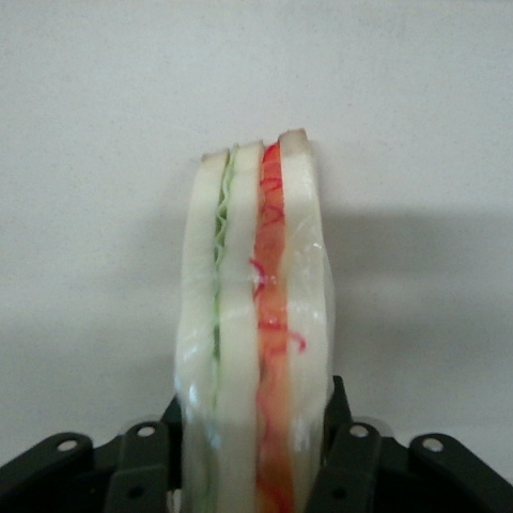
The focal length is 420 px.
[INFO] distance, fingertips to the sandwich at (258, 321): 5.4 centimetres
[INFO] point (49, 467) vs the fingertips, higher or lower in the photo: lower
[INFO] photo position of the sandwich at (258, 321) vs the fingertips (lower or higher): higher
